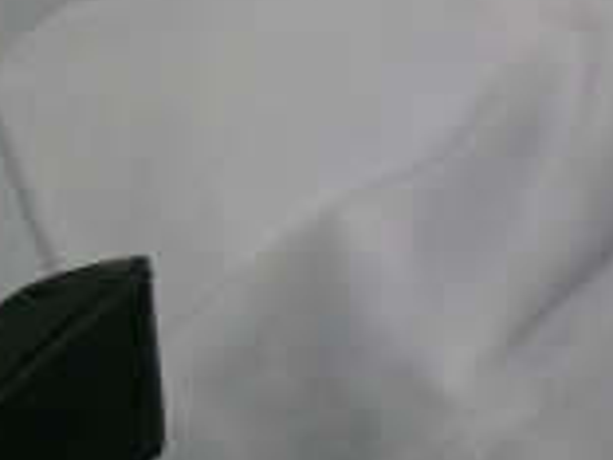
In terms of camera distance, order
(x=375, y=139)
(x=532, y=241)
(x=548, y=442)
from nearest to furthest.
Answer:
(x=548, y=442)
(x=532, y=241)
(x=375, y=139)

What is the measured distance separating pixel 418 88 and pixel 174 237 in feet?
0.212

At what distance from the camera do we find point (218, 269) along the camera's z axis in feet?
0.617

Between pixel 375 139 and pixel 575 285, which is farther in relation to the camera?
pixel 375 139

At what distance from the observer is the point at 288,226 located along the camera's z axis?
0.619 ft

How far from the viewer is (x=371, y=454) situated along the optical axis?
15.3 cm

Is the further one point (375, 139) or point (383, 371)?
point (375, 139)

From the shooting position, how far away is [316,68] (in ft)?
0.705

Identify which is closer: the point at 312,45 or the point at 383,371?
the point at 383,371

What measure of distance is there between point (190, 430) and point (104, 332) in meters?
0.084

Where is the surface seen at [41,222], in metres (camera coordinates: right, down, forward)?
(-0.058, -0.002, 0.210)

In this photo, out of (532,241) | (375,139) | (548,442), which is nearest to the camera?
(548,442)

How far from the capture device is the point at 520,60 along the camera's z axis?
0.625 ft

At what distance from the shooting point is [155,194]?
20.5cm

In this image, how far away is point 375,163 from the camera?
0.193 metres

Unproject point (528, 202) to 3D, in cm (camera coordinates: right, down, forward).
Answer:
(4.5, -0.6, 16.9)

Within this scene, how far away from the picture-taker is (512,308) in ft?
0.527

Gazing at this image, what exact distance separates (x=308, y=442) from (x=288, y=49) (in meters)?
0.105

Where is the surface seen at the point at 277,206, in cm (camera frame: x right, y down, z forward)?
(-0.6, -0.5, 19.3)

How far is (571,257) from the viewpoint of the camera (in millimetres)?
160

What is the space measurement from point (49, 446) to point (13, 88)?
0.180m

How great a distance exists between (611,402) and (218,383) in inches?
2.91
